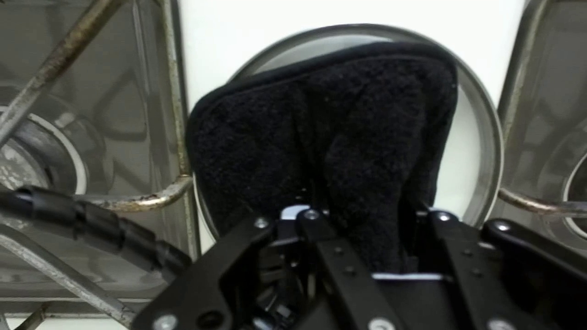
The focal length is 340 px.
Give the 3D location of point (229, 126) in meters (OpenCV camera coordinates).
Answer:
(-0.032, -0.019, 0.161)

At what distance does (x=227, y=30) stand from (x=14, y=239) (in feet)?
0.495

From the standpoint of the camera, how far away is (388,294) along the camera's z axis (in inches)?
3.47

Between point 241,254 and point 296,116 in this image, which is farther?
point 296,116

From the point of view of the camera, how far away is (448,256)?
3.77 inches

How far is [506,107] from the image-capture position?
180 millimetres

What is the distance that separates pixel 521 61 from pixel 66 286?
0.265m

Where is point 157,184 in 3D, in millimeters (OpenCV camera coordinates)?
(-87, 11, 212)

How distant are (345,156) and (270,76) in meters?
0.052

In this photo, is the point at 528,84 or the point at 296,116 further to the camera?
the point at 528,84

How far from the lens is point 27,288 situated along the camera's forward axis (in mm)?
229

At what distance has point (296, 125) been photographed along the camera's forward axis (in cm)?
16.1

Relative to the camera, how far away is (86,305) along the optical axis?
9.20 inches

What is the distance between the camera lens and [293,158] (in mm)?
167

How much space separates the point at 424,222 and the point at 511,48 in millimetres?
109

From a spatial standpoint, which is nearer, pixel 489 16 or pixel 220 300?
pixel 220 300

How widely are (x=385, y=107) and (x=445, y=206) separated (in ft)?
0.299

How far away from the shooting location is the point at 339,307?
76 mm

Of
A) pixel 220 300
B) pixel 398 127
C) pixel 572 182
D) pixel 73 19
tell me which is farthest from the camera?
pixel 572 182

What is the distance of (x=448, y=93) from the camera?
6.02 inches

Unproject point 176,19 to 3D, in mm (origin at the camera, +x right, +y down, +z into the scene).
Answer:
(-58, -71, 163)

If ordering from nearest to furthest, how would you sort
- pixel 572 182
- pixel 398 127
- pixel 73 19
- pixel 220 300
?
pixel 220 300
pixel 398 127
pixel 73 19
pixel 572 182

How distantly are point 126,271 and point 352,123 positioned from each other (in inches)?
7.33
